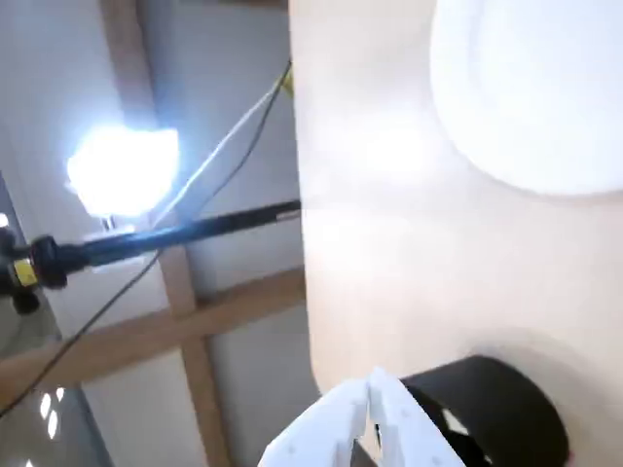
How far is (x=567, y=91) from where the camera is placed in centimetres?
17.1

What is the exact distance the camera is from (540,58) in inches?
7.05

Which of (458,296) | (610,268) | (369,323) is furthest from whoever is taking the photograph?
(369,323)

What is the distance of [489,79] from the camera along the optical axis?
0.667 ft

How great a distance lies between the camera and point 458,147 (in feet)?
0.740

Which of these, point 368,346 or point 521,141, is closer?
point 521,141

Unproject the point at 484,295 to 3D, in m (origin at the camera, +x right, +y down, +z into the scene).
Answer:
(0.139, 0.028, 0.236)

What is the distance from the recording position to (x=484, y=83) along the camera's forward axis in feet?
0.676

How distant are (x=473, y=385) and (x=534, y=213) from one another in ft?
0.365

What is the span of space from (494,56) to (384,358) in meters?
0.263

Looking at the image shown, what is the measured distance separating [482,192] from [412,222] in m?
0.059

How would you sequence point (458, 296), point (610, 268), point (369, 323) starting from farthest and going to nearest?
1. point (369, 323)
2. point (458, 296)
3. point (610, 268)

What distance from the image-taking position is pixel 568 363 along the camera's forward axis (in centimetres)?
20.0

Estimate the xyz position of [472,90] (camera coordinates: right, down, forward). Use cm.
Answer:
(11.8, -10.3, 21.2)

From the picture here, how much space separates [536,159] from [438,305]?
0.125 metres

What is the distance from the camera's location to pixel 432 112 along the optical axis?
0.241 meters

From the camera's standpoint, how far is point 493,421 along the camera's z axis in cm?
19.5

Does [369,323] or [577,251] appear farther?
[369,323]

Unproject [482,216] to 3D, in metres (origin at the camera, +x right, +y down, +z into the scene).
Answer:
(0.131, -0.026, 0.225)

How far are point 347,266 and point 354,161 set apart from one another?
107 millimetres

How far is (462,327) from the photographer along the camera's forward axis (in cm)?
25.5

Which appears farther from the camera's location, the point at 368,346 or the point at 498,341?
the point at 368,346

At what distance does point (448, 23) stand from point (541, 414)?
25.1 centimetres
